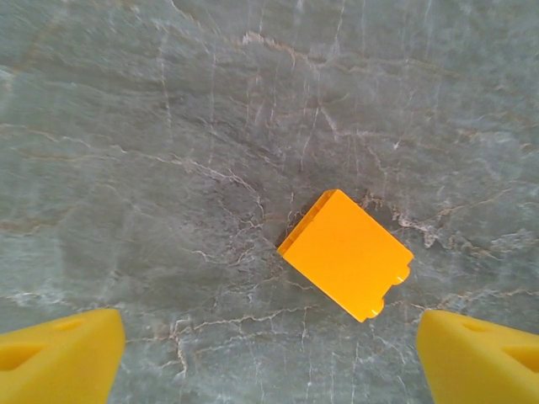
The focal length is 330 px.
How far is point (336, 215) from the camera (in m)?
0.117
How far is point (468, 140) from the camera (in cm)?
14.1
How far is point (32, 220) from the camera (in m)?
0.120
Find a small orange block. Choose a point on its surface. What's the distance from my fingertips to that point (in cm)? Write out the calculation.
Where the fingertips would meet: at (269, 325), depth ≈ 9.4 cm
Small orange block: at (347, 252), depth ≈ 11.7 cm
Forward = object depth - fingertip depth = 11.7 - 9.4 = 2.3 cm
Right of the fingertips ≈ 2.8 cm
Down from the fingertips ≈ -1.7 cm
Total distance = √(forward² + right² + down²) = √(2.3² + 2.8² + (-1.7)²) = 4.0 cm
